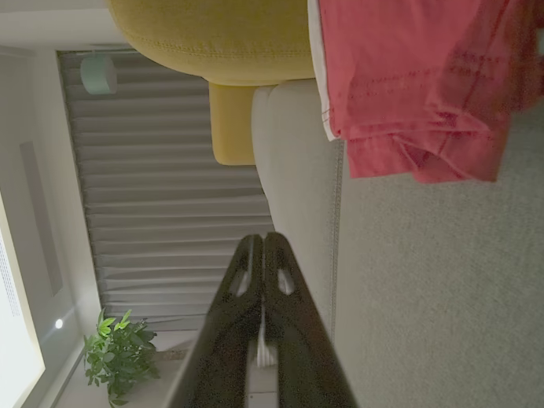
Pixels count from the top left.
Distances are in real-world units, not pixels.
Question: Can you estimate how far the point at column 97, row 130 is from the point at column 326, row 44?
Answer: about 400 cm

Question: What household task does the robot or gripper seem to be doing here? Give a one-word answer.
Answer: Laundry

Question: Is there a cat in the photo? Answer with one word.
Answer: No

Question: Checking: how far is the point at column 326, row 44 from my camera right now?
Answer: about 22 cm

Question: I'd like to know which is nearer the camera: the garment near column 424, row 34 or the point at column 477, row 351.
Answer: the garment near column 424, row 34

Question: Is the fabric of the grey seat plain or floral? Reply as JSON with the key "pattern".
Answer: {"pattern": "plain"}

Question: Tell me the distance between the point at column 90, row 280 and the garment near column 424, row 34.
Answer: about 456 cm

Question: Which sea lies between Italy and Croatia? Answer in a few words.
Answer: The Adriatic Sea

